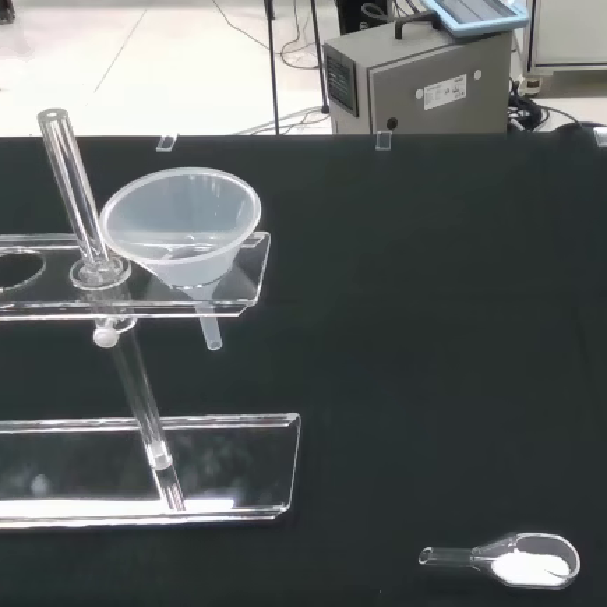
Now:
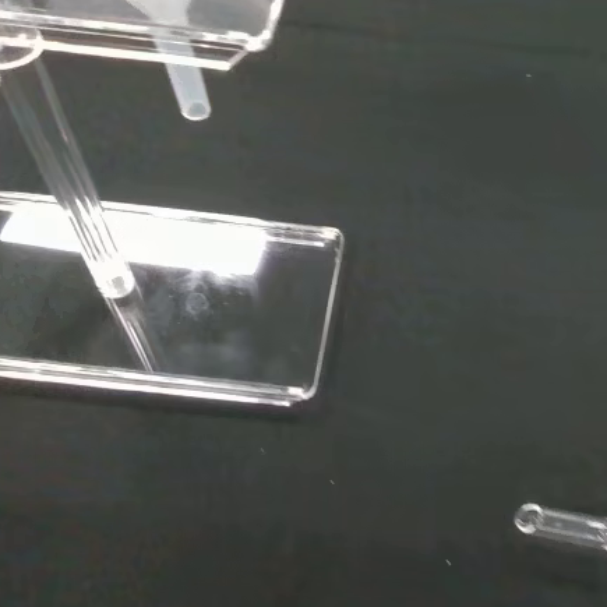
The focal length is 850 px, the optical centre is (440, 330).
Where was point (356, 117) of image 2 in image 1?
[303, 348]
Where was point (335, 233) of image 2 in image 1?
[296, 416]
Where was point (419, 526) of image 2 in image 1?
[359, 573]
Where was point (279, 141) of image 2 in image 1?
[255, 368]
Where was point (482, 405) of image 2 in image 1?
[394, 501]
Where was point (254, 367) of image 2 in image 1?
[251, 498]
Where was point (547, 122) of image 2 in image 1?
[424, 336]
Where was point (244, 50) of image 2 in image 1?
[246, 306]
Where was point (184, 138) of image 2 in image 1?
[195, 375]
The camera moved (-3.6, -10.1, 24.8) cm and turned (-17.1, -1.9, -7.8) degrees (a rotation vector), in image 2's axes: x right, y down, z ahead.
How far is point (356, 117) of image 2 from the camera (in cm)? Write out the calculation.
Match in image 1: (303, 348)
Lens distortion: small
Without the rotation = (303, 348) rotated by (17.1, 1.9, 7.8) degrees = (343, 71)
Shift in y = 71 − 117 = -46 px
Pixels from centre = 71 − 330 = -259 px
Depth = (focal length × move down − pixels from centre × move ahead) / shift = (850 × (-10.1) − (-259) × 24.8) / (-46) = (-8585 − (-6423.2)) / (-46) = -2161.8 / (-46) = 47.0 cm
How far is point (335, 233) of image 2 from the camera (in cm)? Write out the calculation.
Match in image 1: (296, 416)
Lens distortion: small
Without the rotation = (296, 416) rotated by (17.1, 1.9, 7.8) degrees = (330, 142)
Shift in y = 142 − 233 = -91 px
Pixels from centre = 142 − 330 = -188 px
Depth = (focal length × move down − pixels from centre × move ahead) / shift = (850 × (-10.1) − (-188) × 24.8) / (-91) = (-8585 − (-4662.4)) / (-91) = -3922.6 / (-91) = 43.1 cm
